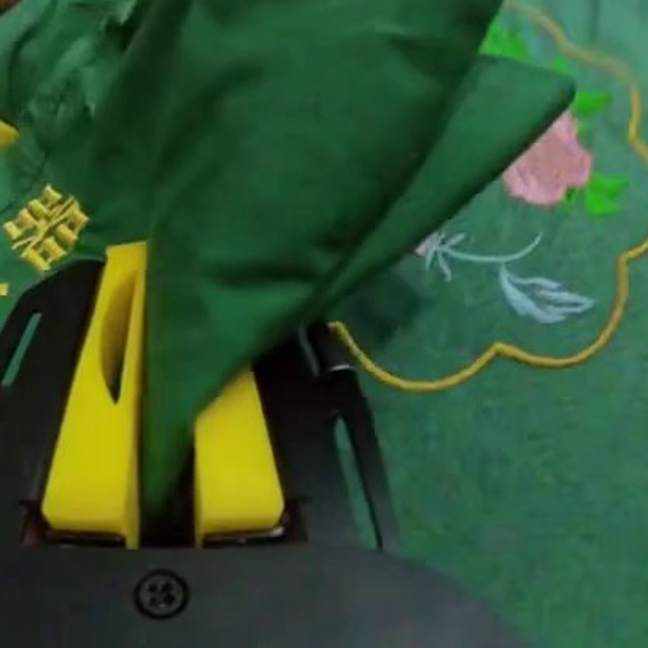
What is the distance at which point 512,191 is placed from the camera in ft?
0.756

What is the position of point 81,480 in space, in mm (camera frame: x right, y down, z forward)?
(-36, 26, 61)

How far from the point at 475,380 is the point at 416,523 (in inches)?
2.73

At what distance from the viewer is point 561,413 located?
202 millimetres

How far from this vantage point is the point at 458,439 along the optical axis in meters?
0.208

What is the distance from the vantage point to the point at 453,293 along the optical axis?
224 mm

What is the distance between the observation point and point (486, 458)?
20.4 cm

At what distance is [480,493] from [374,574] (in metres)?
0.166

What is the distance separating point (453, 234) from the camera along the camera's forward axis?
0.755ft

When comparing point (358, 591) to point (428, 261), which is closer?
point (358, 591)

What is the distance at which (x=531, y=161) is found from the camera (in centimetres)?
23.1

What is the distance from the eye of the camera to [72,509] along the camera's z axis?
5.7 cm

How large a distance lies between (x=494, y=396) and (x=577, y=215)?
102 millimetres

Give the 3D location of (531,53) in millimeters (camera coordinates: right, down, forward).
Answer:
(144, -160, 245)

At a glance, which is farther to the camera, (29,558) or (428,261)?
(428,261)

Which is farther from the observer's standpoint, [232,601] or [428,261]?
[428,261]

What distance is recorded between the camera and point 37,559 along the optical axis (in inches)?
1.75

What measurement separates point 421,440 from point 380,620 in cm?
16.5

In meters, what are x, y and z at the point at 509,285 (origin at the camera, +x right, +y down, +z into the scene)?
(0.093, -0.016, 0.220)

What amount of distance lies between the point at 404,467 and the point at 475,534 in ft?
0.152

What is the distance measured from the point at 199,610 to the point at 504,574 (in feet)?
0.626
